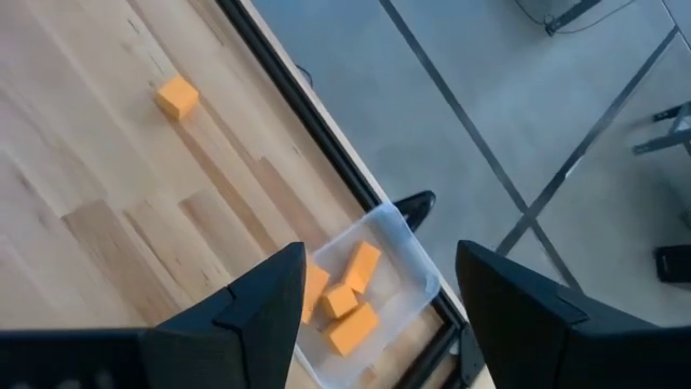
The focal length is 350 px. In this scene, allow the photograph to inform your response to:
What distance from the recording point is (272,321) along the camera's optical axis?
74 millimetres

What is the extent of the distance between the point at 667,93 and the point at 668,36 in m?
0.67

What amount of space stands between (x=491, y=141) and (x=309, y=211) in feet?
5.92

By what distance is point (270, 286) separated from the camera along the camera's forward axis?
7.5 cm

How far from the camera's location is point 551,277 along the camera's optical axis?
1957 mm

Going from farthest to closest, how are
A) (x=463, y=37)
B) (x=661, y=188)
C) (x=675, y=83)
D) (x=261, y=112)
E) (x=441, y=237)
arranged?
(x=675, y=83) → (x=661, y=188) → (x=463, y=37) → (x=441, y=237) → (x=261, y=112)

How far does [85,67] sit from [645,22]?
4.36m

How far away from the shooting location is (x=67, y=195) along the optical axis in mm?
334

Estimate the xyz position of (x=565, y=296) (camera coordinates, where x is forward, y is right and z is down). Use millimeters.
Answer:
(69, 42, 20)

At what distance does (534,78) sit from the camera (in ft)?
7.66

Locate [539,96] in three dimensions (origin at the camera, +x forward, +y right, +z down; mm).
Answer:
(2306, 1245, -660)

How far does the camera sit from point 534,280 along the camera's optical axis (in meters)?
0.08

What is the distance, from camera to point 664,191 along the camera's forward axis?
2.74m

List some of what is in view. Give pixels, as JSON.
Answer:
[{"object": "clear tray", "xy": [405, 259]}]

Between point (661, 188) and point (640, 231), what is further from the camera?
point (661, 188)

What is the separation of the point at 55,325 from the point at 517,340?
0.39 m

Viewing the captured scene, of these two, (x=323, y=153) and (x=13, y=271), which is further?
(x=323, y=153)

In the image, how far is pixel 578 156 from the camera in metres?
2.35
